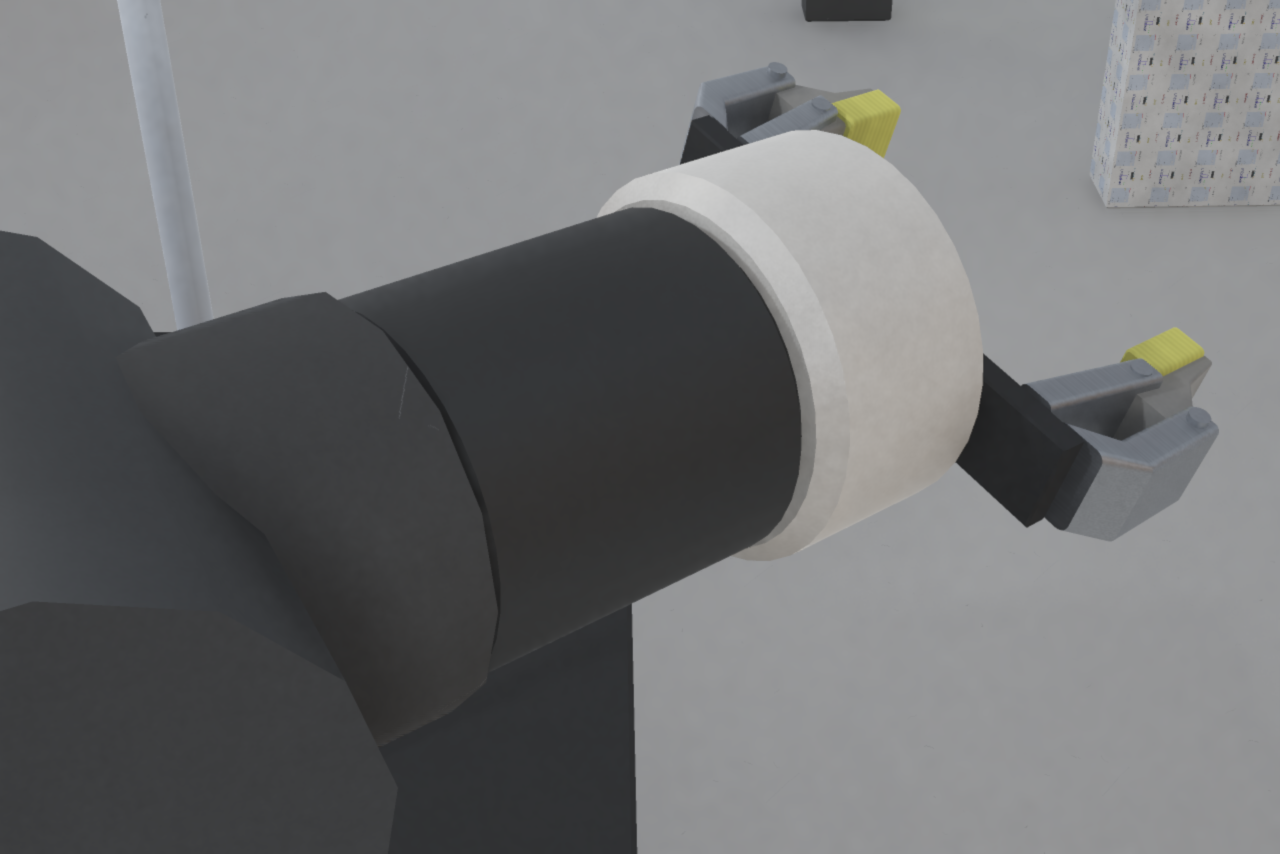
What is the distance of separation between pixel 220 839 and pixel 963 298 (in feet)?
0.55

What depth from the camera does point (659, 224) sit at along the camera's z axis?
311 mm

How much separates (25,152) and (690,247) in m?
2.35

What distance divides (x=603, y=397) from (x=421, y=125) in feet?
7.56

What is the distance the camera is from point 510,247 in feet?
1.01

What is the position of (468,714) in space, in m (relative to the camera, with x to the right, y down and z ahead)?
(-0.060, 0.100, 0.611)

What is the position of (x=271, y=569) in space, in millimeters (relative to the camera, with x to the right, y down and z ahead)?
(-49, 19, 233)

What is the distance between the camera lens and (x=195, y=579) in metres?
0.21

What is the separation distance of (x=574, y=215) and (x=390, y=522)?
6.744ft

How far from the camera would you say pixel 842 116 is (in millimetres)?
393

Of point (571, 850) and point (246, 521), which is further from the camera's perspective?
point (571, 850)

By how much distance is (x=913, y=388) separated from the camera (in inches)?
12.43

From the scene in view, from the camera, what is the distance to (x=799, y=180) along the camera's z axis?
0.32 m

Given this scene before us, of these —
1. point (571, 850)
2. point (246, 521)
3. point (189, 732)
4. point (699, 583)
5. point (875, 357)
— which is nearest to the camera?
point (189, 732)

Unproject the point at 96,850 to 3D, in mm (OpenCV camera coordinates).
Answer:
(-66, 52, 214)

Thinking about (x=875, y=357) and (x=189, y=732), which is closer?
(x=189, y=732)

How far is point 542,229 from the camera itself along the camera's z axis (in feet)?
7.41

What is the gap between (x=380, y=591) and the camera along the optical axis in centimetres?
25.4

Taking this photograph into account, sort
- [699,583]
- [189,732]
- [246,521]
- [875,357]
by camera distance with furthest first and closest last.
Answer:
1. [699,583]
2. [875,357]
3. [246,521]
4. [189,732]

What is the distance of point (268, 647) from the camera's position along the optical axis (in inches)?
8.28

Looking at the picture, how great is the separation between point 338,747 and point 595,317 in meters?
0.09

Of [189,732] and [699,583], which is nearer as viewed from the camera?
[189,732]

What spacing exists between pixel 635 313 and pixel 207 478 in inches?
3.18
